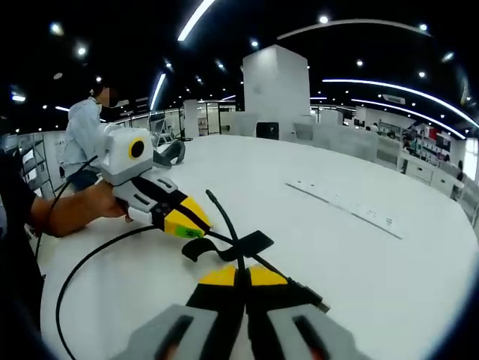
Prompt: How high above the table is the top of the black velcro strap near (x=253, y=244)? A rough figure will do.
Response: roughly 0.03 meters

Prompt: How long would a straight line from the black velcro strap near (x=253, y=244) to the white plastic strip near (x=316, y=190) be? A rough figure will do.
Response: roughly 0.22 meters

